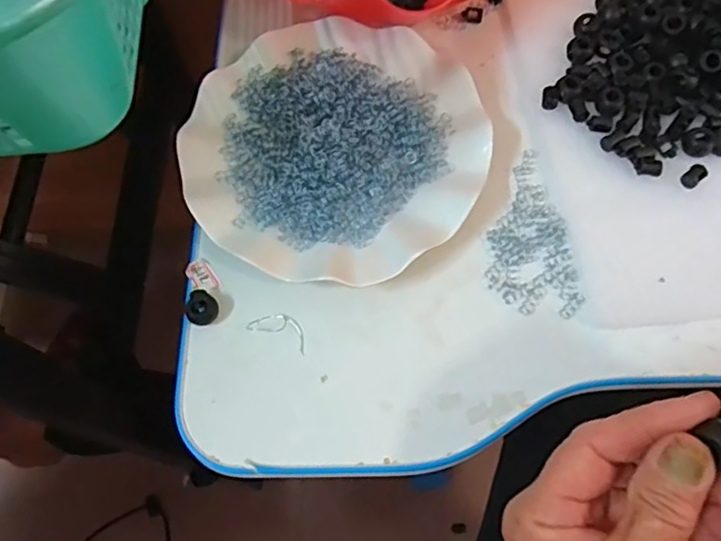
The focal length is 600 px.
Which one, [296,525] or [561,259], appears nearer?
[561,259]

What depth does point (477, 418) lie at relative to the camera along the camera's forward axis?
316 mm

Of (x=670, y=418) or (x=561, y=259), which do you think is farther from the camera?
(x=561, y=259)

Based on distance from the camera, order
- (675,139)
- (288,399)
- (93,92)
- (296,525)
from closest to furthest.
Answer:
(93,92)
(288,399)
(675,139)
(296,525)

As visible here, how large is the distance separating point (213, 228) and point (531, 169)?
0.20 metres

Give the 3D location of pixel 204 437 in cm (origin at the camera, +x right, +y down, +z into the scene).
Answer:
(-8.1, 8.7, 31.8)

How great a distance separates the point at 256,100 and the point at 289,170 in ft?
0.18

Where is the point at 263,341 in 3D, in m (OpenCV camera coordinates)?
(-0.054, 0.039, 0.334)

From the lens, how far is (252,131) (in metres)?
0.38

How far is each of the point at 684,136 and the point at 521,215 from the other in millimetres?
110

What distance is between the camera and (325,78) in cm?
37.6

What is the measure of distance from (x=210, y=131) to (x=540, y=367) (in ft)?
0.79

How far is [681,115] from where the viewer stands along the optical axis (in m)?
0.36

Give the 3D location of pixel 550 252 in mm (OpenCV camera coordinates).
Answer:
(110, -10, 347)

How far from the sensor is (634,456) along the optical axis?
22.8 cm

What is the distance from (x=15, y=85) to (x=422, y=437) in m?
0.24

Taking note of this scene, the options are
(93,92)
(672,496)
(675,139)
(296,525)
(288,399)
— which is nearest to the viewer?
(672,496)

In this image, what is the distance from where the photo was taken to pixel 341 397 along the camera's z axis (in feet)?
1.06

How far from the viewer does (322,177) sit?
356 millimetres

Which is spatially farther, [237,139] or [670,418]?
[237,139]

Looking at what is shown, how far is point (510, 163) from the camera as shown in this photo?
0.38 m

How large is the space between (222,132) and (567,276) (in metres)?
0.23

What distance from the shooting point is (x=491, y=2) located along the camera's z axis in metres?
0.43
